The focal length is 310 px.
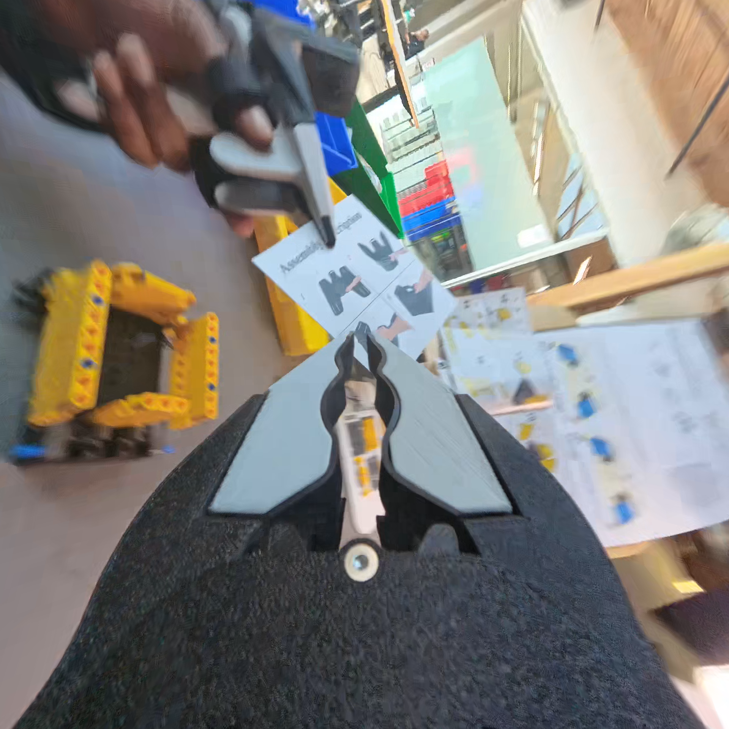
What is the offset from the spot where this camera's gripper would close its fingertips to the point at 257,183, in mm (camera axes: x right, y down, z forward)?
(-69, -103, 46)

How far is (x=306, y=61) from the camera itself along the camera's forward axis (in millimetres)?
225

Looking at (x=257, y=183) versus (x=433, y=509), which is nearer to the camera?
(x=433, y=509)

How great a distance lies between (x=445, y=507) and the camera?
6.4cm

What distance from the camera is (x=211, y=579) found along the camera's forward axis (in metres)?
0.049

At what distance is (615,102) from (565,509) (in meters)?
5.522

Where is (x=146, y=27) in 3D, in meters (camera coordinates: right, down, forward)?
(-0.111, -0.172, 0.156)

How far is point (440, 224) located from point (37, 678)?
5.296 metres

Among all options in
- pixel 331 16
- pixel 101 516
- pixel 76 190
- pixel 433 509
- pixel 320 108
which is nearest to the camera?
pixel 433 509

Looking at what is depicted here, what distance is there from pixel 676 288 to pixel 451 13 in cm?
543.6

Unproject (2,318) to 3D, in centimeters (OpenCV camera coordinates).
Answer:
(-20.0, -2.6, 16.9)

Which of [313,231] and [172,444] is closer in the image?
[313,231]

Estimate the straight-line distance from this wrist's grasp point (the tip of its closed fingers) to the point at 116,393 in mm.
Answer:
160

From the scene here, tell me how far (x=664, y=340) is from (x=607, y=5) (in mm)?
6176

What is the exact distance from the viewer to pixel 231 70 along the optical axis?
0.163m

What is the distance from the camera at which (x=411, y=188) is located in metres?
4.976

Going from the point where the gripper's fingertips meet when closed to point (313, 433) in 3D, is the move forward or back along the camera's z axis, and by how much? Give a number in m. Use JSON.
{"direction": "back", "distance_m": 0.071}

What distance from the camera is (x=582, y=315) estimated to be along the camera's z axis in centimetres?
249.5

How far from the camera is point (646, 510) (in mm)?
383

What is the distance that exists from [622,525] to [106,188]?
2.067ft

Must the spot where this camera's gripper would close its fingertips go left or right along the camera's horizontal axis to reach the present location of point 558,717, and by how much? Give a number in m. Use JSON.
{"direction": "right", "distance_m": 0.024}

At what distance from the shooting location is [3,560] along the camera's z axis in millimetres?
150

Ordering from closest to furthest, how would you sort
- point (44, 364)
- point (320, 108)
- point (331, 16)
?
point (44, 364) → point (320, 108) → point (331, 16)

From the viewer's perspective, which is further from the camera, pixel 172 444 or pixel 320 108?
pixel 320 108

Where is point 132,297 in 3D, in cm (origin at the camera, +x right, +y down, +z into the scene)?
(-13.9, -4.0, 18.4)

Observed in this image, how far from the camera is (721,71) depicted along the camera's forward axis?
9.466 feet

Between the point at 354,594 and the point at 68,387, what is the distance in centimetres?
15.7
